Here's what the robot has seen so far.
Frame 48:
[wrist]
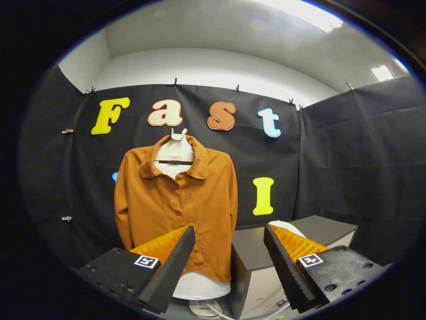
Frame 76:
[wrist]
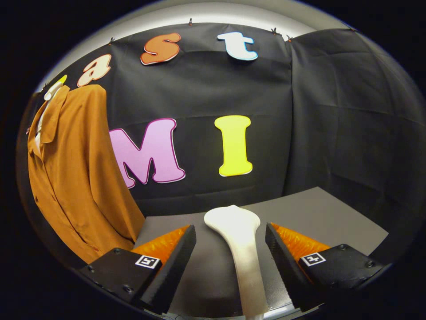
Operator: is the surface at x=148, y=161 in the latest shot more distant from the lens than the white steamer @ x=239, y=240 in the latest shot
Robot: yes
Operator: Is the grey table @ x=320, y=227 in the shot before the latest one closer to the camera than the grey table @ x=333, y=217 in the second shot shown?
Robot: no
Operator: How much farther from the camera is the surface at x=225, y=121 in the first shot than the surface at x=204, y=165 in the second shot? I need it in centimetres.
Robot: 31.3 centimeters
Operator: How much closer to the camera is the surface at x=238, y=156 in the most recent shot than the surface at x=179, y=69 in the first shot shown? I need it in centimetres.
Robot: 41.4 centimeters
